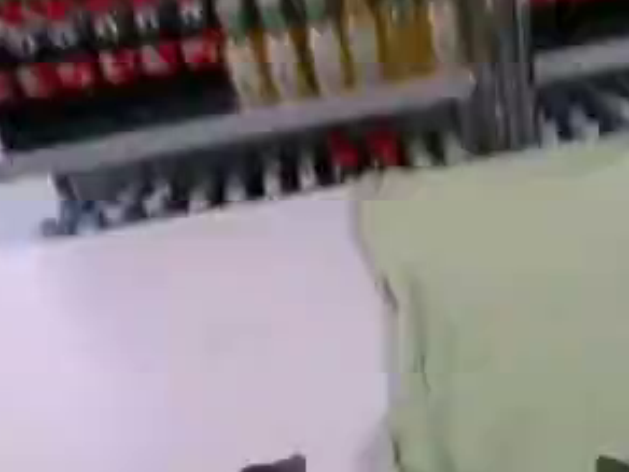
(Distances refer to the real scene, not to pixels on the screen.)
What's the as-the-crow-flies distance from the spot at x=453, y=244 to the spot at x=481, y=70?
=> about 0.855m
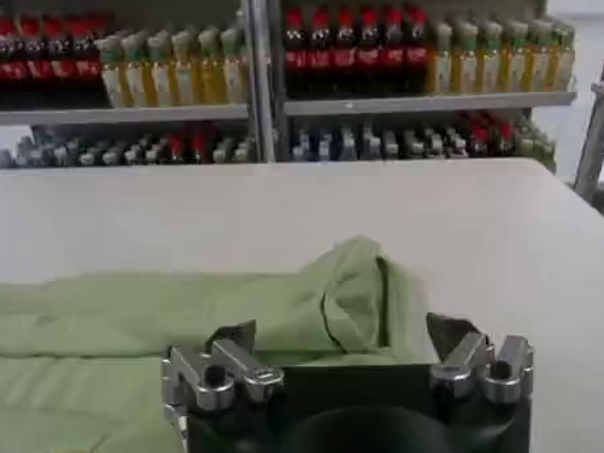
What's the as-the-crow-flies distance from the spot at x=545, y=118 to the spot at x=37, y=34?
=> about 1.871m
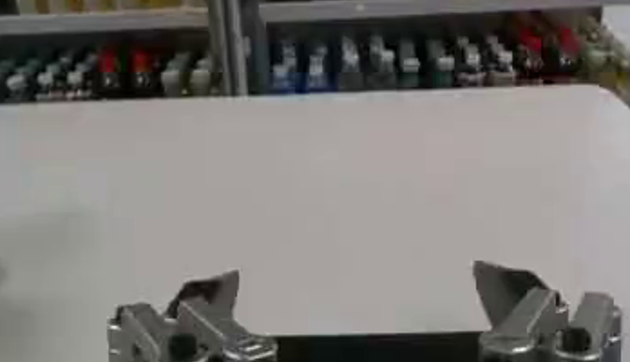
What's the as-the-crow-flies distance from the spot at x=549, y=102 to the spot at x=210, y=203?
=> about 0.364m
